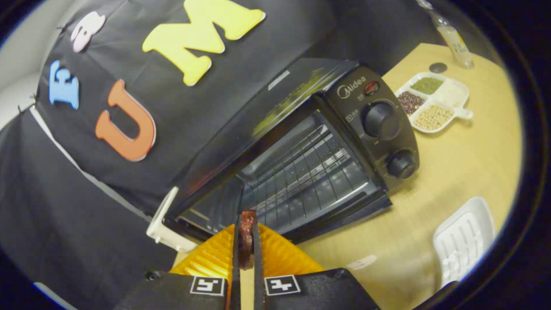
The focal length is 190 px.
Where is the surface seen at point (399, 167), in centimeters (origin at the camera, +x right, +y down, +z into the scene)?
(14.6, 1.7, 18.0)

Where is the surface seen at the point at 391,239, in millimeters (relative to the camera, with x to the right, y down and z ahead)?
(156, 122, 179)

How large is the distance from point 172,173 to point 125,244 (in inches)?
19.13

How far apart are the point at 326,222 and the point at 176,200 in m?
0.23

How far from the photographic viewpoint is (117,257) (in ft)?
1.46

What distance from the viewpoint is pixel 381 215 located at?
0.22 m

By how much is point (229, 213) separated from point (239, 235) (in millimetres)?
231

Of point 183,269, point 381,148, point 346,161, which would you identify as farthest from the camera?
point 346,161

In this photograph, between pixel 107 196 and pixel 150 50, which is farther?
pixel 107 196

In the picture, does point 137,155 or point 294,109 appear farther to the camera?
point 137,155

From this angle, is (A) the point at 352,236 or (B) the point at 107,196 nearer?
(A) the point at 352,236

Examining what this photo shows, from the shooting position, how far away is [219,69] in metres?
0.48

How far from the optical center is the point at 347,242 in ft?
0.74

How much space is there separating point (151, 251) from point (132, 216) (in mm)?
226

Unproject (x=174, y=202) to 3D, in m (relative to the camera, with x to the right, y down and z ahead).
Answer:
(-0.156, 0.086, 0.252)

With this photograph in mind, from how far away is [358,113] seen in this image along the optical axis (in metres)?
0.15

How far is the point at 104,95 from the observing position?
45.4 cm

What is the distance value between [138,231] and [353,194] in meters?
0.92

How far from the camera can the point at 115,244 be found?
48.2 centimetres

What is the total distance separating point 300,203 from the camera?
0.30 meters

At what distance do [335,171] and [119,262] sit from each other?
915 mm

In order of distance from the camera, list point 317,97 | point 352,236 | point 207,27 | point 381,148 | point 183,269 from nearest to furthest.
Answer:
point 183,269 → point 317,97 → point 381,148 → point 352,236 → point 207,27

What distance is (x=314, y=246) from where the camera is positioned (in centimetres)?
25.7
